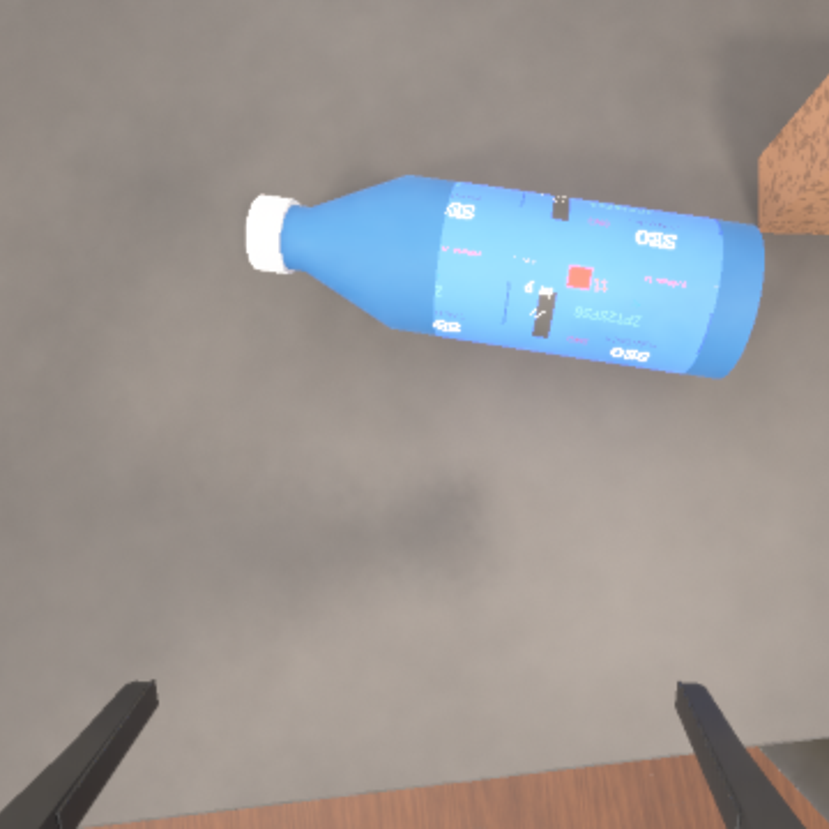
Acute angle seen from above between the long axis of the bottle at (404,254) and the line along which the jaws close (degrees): 9 degrees
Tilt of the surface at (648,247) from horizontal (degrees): 13 degrees
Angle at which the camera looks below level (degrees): 81 degrees
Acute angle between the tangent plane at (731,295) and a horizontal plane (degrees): 12 degrees
